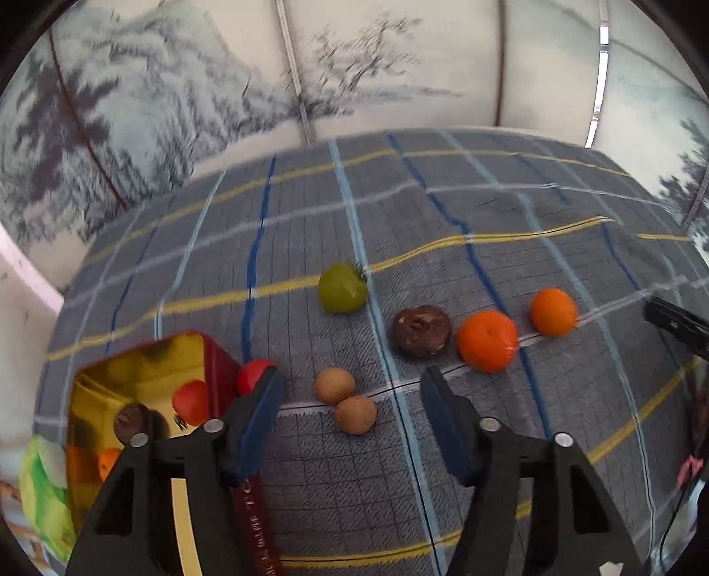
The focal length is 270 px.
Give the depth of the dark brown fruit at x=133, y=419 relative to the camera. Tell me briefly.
The dark brown fruit at x=133, y=419 is at a depth of 14.7 cm.

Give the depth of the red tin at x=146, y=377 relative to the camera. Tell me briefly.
The red tin at x=146, y=377 is at a depth of 18.5 cm.

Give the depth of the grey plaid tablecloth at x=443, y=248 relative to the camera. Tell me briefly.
The grey plaid tablecloth at x=443, y=248 is at a depth of 23.4 cm.

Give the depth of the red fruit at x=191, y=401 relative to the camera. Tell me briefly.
The red fruit at x=191, y=401 is at a depth of 15.2 cm.

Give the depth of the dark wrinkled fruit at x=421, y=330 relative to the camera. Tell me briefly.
The dark wrinkled fruit at x=421, y=330 is at a depth of 17.2 cm.

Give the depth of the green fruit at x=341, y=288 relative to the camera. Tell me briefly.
The green fruit at x=341, y=288 is at a depth of 19.4 cm.

